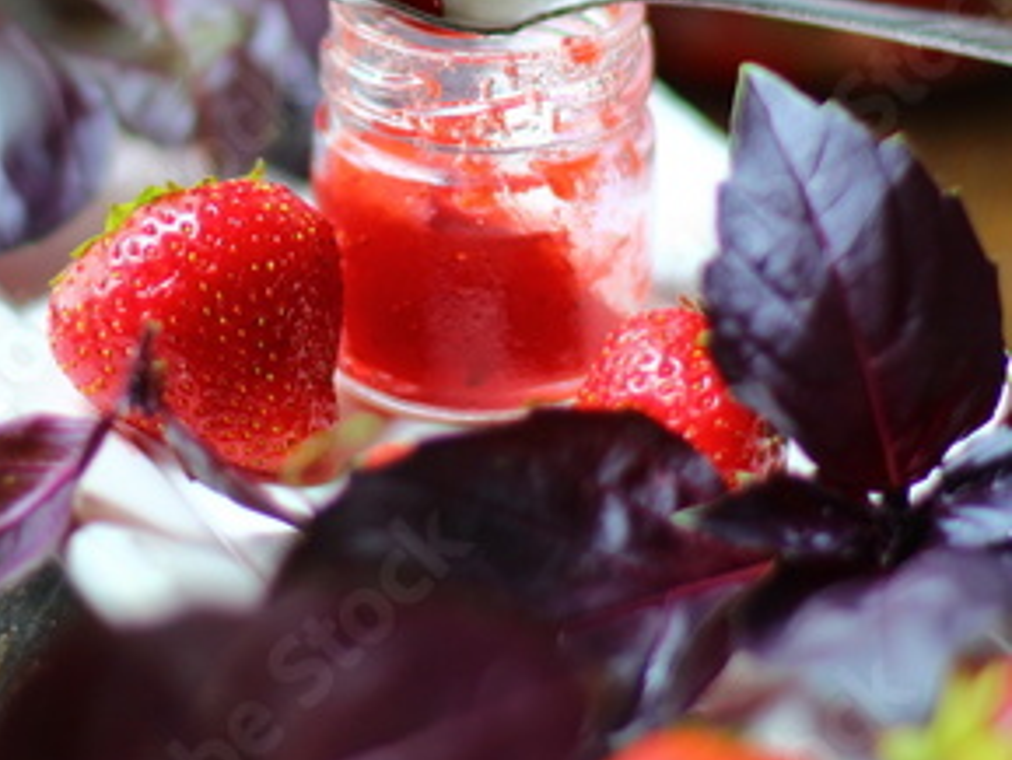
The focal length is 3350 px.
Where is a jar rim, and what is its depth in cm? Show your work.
Location: (502, 43)
Edges: (337, 19), (639, 1)
Size in pixels = √((639 - 337)² + (19 - 1)²) = 303 px
Actual size ≈ 4.0 cm
Distance from the camera = focal length × actual size / size in pixels = 3350 × 4.0 / 303 = 44.2 cm
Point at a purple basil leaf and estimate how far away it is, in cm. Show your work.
Location: (562, 544)
Edges: (351, 481), (747, 593)
Size in pixels = √((747 - 351)² + (593 - 481)²) = 412 px
Actual size ≈ 4.4 cm
Distance from the camera = focal length × actual size / size in pixels = 3350 × 4.4 / 412 = 35.8 cm
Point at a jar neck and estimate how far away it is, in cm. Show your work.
Location: (491, 71)
Edges: (323, 82), (649, 57)
Size in pixels = √((649 - 323)² + (82 - 57)²) = 327 px
Actual size ≈ 4.2 cm
Distance from the camera = focal length × actual size / size in pixels = 3350 × 4.2 / 327 = 43.0 cm
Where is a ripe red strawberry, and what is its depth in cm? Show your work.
Location: (211, 313)
Edges: (75, 257), (334, 369)
Size in pixels = √((334 - 75)² + (369 - 257)²) = 282 px
Actual size ≈ 3.4 cm
Distance from the camera = focal length × actual size / size in pixels = 3350 × 3.4 / 282 = 40.4 cm
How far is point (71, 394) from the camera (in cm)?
42.0
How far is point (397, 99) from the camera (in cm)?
43.5
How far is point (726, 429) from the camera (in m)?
0.398
